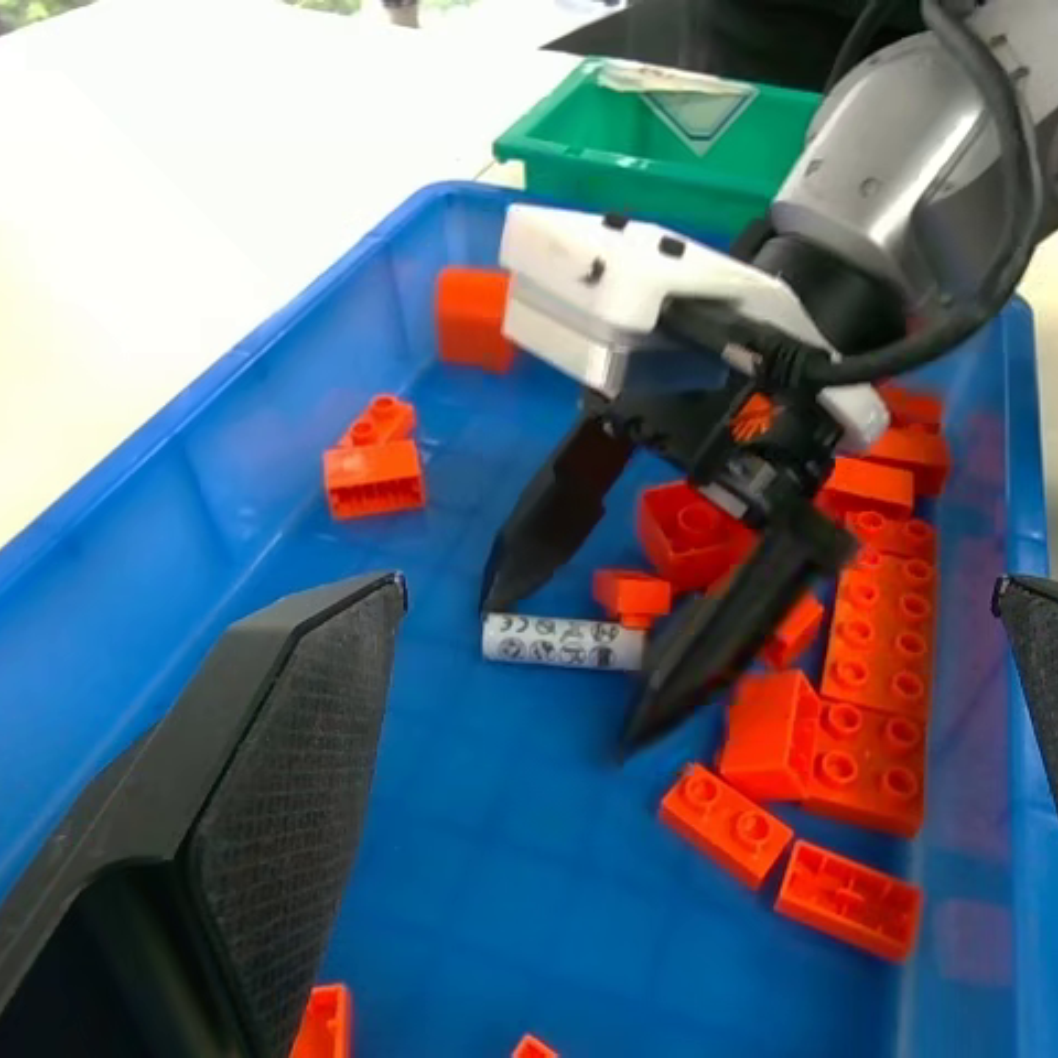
Query: What's the physical length of the orange brick @ column 704, row 810? (in millimetres)
Result: 30 millimetres
Query: Can you measure the blue bin @ column 523, row 898 to the orange brick @ column 704, row 810? (in millimetres)
Result: 48 millimetres
Query: Give your best guess for how wide the orange brick @ column 704, row 810 is. (in millimetres)
Result: 16 millimetres
Query: Can you tell how far the blue bin is from the camera? (in millimetres)
Result: 208 millimetres
